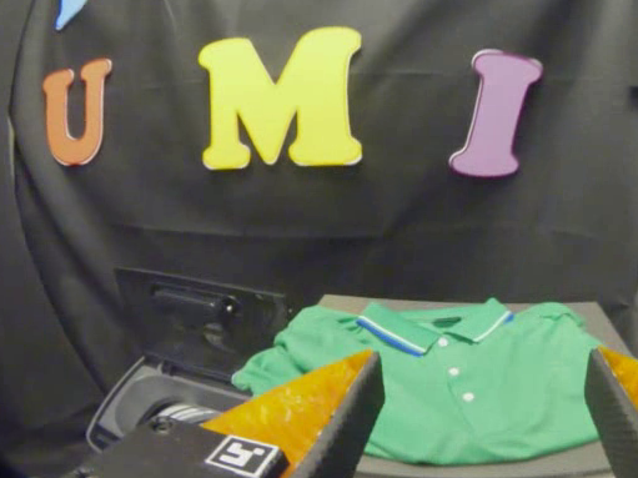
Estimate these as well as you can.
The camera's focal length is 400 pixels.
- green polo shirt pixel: (x=465, y=382)
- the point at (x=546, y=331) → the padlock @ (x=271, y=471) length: padlock not found
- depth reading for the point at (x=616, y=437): 8.2 centimetres
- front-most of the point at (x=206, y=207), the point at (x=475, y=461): the point at (x=475, y=461)
